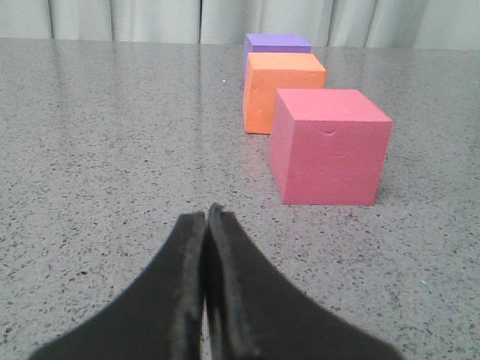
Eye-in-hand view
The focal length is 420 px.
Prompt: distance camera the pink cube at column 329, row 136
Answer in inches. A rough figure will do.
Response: approximately 10 in

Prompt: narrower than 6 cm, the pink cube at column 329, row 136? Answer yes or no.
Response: no

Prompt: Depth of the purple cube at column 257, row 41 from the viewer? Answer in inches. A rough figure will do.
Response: approximately 18 in

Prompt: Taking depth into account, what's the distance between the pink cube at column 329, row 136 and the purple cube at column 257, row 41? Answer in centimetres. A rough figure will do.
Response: approximately 22 cm

